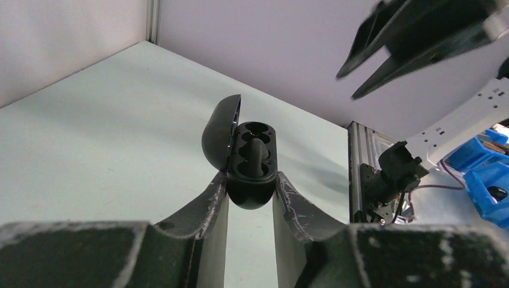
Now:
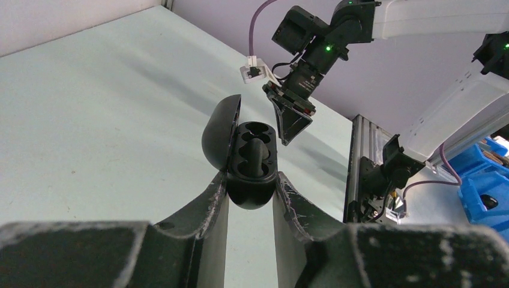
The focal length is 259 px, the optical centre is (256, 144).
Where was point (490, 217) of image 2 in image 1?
[500, 210]
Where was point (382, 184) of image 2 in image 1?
[385, 190]
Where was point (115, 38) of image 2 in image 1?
[100, 80]
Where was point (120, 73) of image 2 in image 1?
[108, 114]
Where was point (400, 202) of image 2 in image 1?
[407, 205]
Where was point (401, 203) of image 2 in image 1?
[407, 206]
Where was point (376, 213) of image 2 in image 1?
[382, 221]
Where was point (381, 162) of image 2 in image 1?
[381, 167]
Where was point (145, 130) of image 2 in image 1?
[137, 169]
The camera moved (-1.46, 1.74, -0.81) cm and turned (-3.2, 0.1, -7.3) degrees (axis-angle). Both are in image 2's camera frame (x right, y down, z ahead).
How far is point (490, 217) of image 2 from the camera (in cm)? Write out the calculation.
Match in image 1: (500, 210)
Lens distortion: small
With the camera's turn undone = (500, 210) rotated by (3.2, -0.1, 7.3) degrees = (486, 224)
Parallax in y = 224 - 217 = 7 px, too small to triangulate
Depth ≈ 68.8 cm
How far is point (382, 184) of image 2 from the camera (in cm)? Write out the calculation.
Match in image 1: (385, 190)
Lens distortion: small
With the camera's turn undone = (385, 190) rotated by (3.2, -0.1, 7.3) degrees = (377, 191)
Parallax in y = 191 - 184 = 7 px, too small to triangulate
Depth ≈ 58.2 cm
